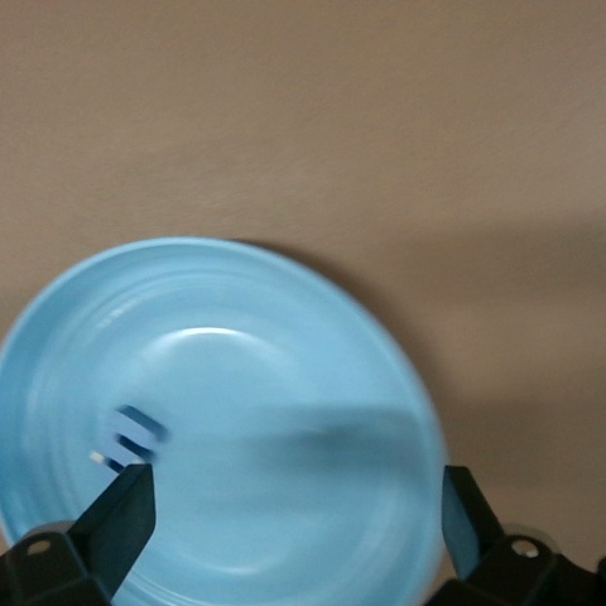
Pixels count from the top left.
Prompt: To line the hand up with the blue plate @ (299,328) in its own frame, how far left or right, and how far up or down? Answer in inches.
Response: left 0.1 and up 2.0

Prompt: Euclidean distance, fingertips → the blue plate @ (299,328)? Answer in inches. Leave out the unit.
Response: 2.6

